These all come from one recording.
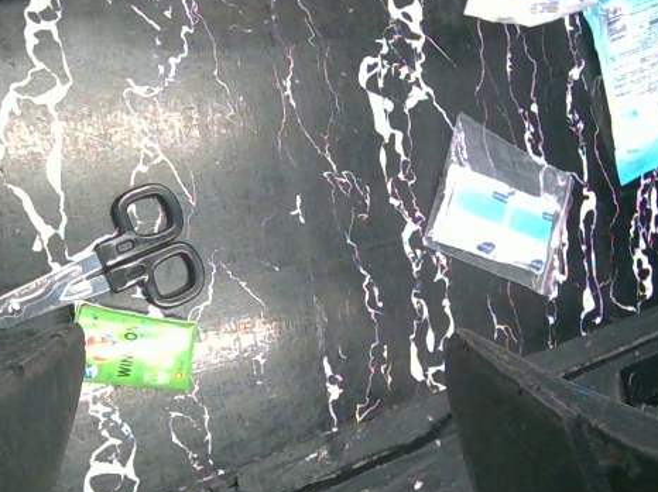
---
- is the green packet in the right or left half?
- Left
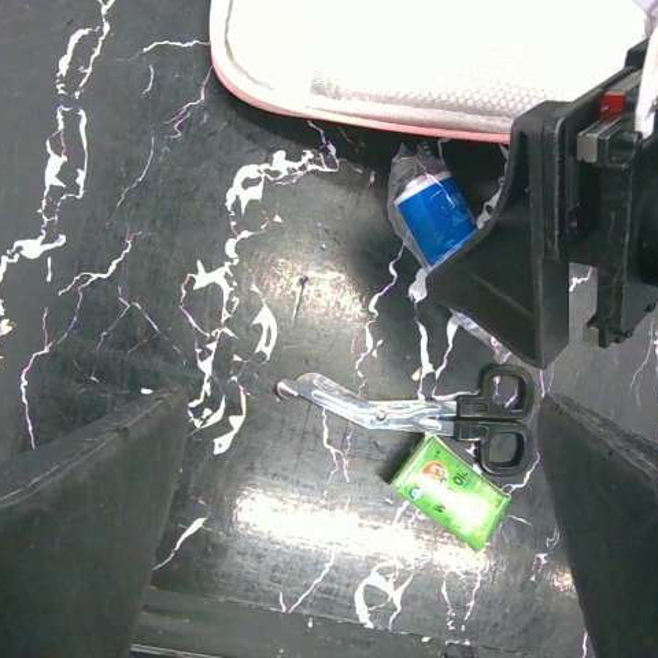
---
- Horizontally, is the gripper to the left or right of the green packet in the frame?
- Left
